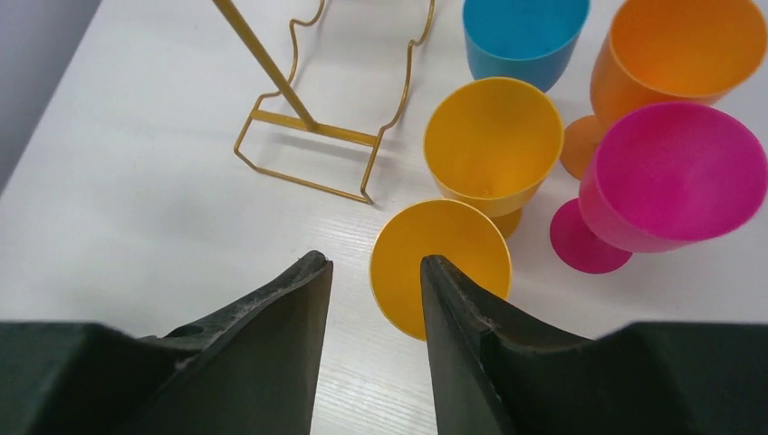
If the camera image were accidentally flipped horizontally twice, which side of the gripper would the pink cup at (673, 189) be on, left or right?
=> Right.
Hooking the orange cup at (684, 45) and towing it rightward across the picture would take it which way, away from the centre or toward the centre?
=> Away from the centre.
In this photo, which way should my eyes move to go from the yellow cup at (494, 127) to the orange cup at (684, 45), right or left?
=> Right.
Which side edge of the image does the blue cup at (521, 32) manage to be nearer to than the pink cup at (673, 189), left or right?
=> Left.
